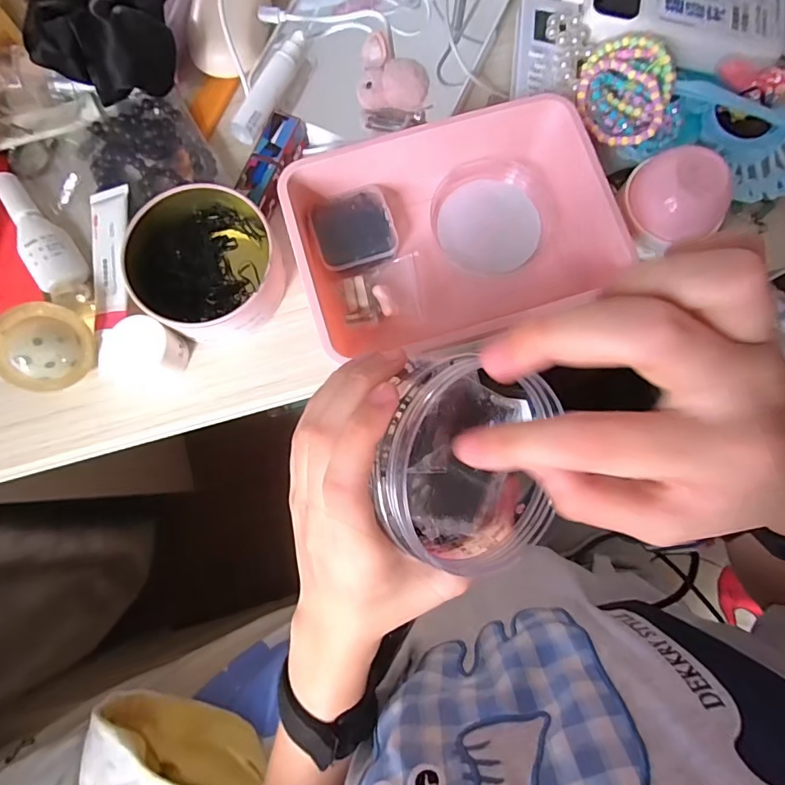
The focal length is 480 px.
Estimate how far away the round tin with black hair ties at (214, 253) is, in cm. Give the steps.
Opposite edges: (121, 265), (285, 265)
True size: about 11.2 cm
Apparent size = 285 - 121 = 164 px
Distance from the camera = focal length * true size / apparent size = 480 * 11.2 / 164 = 32.8 cm
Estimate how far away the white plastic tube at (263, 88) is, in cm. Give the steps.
Opposite edges: (303, 34), (236, 139)
True size: about 8.7 cm
Apparent size = sqrt((303 - 236)^2 + (139 - 34)^2) = 125 px
Distance from the camera = focal length * true size / apparent size = 480 * 8.7 / 125 = 33.4 cm
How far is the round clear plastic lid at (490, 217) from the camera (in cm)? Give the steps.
Opposite edges: (431, 207), (549, 207)
True size: about 8.4 cm
Apparent size = 549 - 431 = 118 px
Distance from the camera = focal length * true size / apparent size = 480 * 8.4 / 118 = 34.2 cm
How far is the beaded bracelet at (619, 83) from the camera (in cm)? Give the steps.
Opposite edges: (625, 34), (625, 147)
True size: about 7.8 cm
Apparent size = 147 - 34 = 113 px
Distance from the camera = focal length * true size / apparent size = 480 * 7.8 / 113 = 33.1 cm
